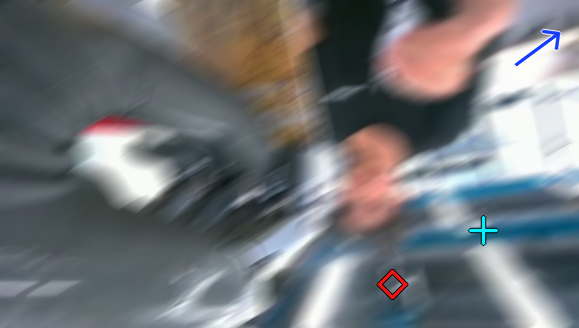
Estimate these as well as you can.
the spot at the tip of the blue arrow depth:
1.99 m.
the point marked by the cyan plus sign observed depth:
3.69 m.
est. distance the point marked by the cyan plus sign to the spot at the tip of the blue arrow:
2.49 m.
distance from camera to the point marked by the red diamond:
2.08 m.
